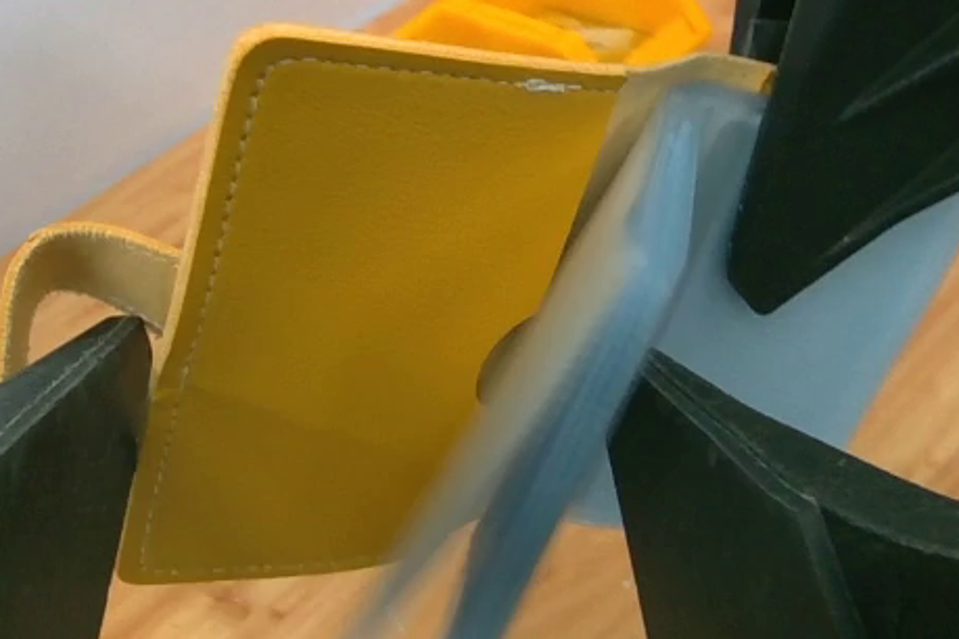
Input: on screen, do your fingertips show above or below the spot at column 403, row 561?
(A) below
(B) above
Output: (B) above
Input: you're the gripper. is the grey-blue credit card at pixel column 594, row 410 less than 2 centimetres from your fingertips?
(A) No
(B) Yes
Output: (A) No
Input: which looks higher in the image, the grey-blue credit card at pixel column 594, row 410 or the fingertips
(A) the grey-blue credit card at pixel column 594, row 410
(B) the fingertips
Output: (B) the fingertips
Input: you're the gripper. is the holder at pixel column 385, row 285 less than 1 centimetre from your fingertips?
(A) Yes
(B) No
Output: (B) No
